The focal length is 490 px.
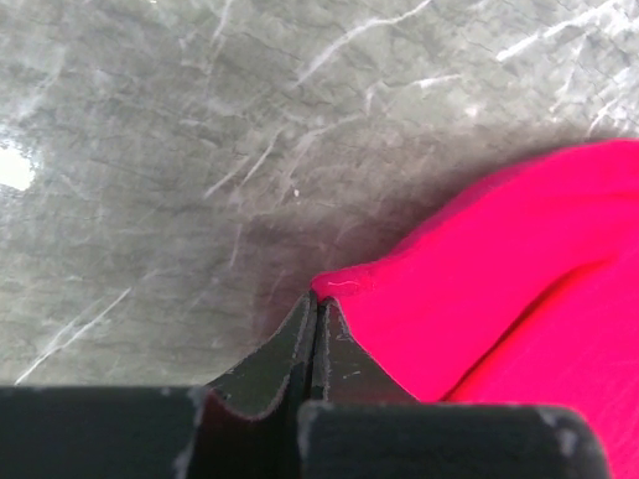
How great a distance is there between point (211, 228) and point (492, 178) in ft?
0.481

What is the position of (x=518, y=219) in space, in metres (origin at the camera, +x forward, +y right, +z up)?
(0.272, 0.113, 0.011)

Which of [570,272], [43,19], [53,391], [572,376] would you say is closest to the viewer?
[53,391]

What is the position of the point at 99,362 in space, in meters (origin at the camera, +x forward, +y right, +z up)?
(0.209, -0.094, -0.052)

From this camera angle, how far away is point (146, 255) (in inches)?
7.84

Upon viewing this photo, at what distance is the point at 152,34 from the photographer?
0.170 meters

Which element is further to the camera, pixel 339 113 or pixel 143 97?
pixel 339 113

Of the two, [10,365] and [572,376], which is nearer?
[10,365]

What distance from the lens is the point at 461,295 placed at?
0.281 metres

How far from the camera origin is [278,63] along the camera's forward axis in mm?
189

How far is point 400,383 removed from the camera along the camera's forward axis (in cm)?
29.0

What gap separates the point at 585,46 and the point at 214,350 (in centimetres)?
24.0

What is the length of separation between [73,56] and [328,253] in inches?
5.07

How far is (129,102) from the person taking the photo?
0.574 ft

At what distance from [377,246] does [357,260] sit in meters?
0.012

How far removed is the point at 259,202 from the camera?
0.208 m

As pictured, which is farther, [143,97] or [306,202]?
[306,202]

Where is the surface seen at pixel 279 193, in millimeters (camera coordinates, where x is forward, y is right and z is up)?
(210, -17, 20)

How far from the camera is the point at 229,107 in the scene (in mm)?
189

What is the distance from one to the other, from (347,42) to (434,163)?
0.073 metres

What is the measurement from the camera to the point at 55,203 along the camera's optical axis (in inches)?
7.03

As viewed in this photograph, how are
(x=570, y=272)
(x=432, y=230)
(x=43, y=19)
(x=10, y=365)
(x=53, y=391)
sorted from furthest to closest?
(x=570, y=272) → (x=432, y=230) → (x=10, y=365) → (x=43, y=19) → (x=53, y=391)

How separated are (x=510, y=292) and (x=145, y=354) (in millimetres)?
214
